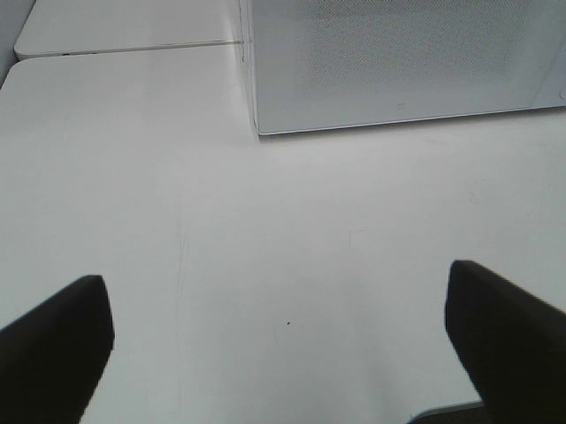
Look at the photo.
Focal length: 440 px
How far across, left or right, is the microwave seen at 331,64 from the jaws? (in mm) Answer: right: 58 mm
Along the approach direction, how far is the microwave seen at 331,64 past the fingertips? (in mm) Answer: 382 mm
